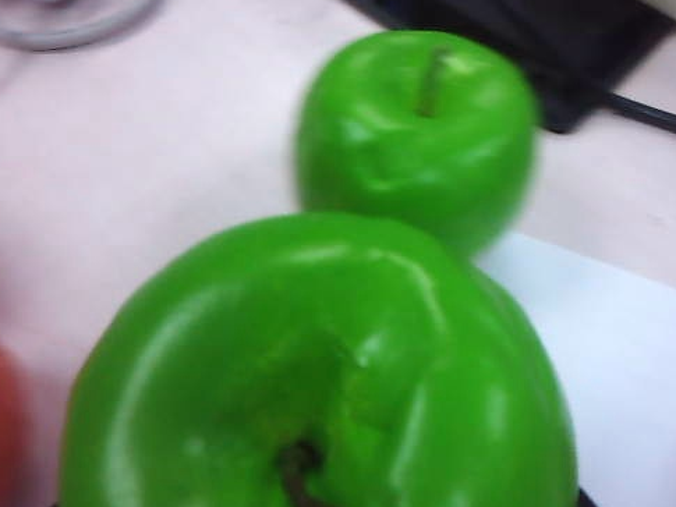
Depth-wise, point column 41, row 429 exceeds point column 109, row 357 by 116 mm.
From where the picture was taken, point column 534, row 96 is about 265 mm away.
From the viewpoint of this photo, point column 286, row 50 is 285 mm away.
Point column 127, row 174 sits 251 mm from the camera.
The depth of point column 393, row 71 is 184 mm.
